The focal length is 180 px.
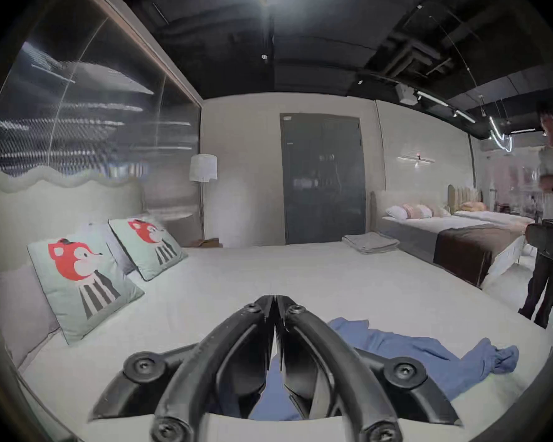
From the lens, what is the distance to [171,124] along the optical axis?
1.79 meters

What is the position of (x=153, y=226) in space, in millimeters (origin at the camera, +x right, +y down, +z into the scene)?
(-770, 30, 942)

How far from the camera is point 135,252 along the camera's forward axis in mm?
729

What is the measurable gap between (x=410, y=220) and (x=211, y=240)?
2716 mm

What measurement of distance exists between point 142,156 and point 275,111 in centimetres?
220.7

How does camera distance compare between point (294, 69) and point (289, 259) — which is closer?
point (289, 259)

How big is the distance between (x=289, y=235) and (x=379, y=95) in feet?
11.09

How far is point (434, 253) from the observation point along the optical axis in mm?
1387

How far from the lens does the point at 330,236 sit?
2.93 metres

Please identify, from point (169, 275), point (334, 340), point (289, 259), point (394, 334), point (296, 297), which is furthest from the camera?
point (289, 259)

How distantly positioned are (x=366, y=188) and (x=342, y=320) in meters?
2.90

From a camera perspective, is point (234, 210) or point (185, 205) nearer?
point (185, 205)

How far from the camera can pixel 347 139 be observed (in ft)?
8.95

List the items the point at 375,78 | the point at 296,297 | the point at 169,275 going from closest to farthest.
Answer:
the point at 296,297 → the point at 169,275 → the point at 375,78

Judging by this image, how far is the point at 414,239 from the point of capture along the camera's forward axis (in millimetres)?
1772

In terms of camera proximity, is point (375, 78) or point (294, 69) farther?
point (375, 78)

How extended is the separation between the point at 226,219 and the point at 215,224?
0.21m

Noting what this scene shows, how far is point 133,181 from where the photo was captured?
1.14 metres

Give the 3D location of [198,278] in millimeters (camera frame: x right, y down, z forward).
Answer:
(-373, 274, 775)

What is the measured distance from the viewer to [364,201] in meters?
2.87

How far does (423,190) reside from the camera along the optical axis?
2.82 meters

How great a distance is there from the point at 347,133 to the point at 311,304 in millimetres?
3038

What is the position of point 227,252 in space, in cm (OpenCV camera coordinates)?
(-33.3, 21.6, 117.5)
